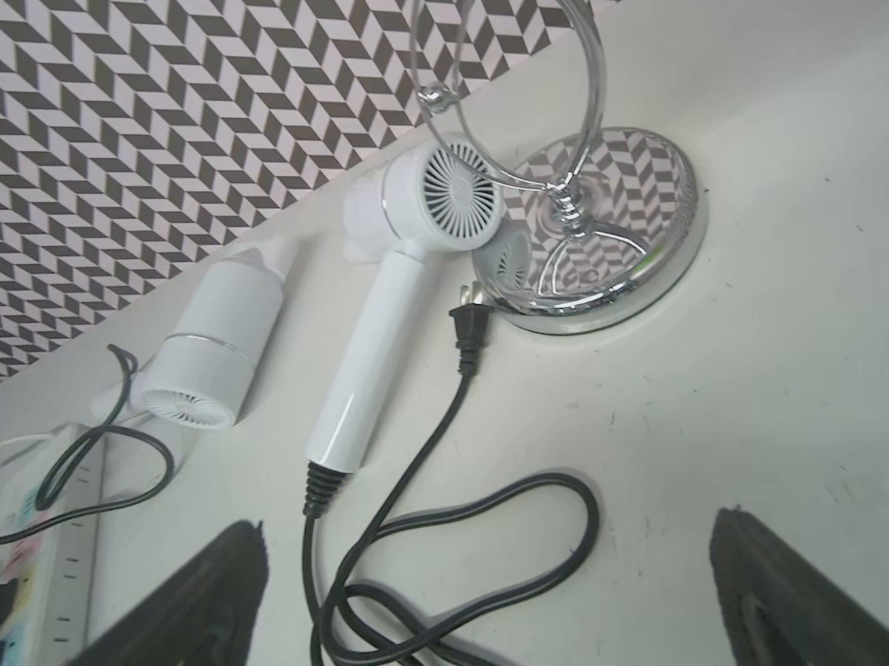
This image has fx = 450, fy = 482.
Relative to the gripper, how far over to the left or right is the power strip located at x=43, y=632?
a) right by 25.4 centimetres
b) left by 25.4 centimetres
b
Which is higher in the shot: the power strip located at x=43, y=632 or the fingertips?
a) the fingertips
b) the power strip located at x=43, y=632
a
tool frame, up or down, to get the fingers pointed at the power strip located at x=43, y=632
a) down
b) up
a
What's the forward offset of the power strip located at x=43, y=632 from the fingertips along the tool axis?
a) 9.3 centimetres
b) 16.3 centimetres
a
